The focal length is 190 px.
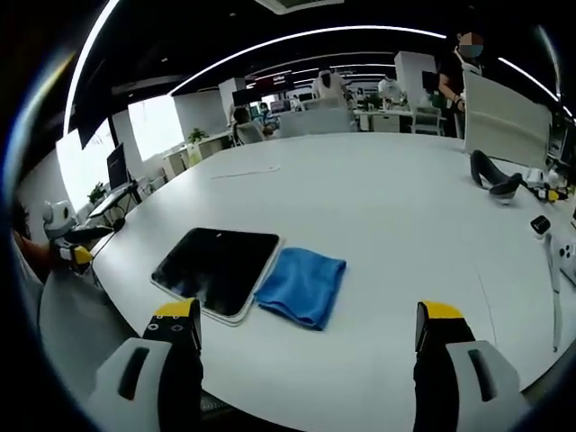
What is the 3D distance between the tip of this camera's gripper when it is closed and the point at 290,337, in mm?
85

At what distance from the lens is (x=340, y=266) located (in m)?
0.228

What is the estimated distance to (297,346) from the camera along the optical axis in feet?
0.531

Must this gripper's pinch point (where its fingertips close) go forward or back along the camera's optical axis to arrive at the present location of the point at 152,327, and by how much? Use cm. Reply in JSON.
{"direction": "back", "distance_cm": 6.7}

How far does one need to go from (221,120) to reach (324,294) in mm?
6759

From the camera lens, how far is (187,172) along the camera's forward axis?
98.0 cm

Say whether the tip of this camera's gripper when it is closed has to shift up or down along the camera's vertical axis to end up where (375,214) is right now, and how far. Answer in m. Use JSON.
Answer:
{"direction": "up", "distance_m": 0.063}

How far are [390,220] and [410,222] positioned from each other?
0.038 m

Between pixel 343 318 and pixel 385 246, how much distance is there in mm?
128

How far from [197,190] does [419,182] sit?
2.350ft

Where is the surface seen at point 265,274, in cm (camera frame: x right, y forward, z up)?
(-4.4, 24.6, -7.4)

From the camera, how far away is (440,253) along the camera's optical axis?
0.709 ft

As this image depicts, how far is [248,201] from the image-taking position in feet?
1.501

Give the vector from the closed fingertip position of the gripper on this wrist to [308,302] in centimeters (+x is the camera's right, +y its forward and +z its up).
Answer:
(-0.1, 6.2, -3.5)

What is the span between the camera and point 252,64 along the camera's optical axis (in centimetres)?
408.1

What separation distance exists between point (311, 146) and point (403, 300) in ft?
2.652

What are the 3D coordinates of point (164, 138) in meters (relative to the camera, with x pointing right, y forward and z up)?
(-3.665, 3.880, 2.214)

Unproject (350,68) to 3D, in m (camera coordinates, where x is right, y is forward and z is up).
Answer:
(1.663, 4.464, 4.785)

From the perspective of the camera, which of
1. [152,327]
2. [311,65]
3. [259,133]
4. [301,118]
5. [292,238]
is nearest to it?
[152,327]

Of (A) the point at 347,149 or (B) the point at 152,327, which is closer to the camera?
(B) the point at 152,327

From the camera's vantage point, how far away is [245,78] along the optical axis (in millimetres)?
4688

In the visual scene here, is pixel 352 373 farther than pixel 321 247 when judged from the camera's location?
No

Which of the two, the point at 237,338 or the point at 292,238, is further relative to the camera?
the point at 292,238

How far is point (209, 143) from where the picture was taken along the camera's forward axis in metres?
3.828

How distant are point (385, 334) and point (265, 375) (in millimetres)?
127

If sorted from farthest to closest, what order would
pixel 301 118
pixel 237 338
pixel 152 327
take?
pixel 301 118, pixel 237 338, pixel 152 327

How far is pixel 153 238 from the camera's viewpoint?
399mm
